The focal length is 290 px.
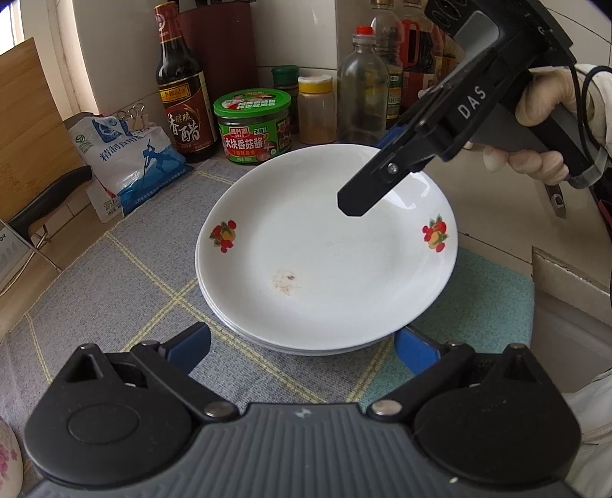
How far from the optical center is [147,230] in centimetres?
28.4

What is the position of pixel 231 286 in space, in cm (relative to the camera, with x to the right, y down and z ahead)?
(-4.5, 1.9, 17.5)

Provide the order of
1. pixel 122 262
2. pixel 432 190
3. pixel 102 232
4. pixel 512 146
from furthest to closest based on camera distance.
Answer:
1. pixel 102 232
2. pixel 122 262
3. pixel 432 190
4. pixel 512 146

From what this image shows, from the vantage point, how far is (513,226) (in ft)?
0.848

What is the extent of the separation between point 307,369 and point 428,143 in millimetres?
148

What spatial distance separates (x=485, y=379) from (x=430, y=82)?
54.0 cm

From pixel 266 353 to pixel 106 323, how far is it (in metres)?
0.151

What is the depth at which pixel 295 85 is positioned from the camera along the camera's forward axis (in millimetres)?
368

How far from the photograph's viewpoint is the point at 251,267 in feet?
0.633

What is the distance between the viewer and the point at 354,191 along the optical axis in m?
0.145

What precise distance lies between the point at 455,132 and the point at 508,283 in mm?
180

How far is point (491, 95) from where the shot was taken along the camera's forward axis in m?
0.092

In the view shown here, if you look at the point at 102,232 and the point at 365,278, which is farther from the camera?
the point at 102,232

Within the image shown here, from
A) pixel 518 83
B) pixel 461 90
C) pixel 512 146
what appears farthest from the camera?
pixel 512 146

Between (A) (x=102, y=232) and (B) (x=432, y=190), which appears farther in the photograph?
(A) (x=102, y=232)

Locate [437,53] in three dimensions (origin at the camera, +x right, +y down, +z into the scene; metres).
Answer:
(0.272, -0.411, 0.421)

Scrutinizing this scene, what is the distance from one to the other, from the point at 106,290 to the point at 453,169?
438 mm

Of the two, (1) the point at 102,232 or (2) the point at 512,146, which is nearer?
(2) the point at 512,146

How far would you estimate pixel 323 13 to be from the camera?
11.39 inches

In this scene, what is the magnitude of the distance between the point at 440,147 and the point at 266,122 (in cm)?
27.5

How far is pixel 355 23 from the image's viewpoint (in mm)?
311

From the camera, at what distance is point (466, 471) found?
0.115ft

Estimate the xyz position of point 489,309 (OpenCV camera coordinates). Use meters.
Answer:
(0.150, 0.042, 0.192)
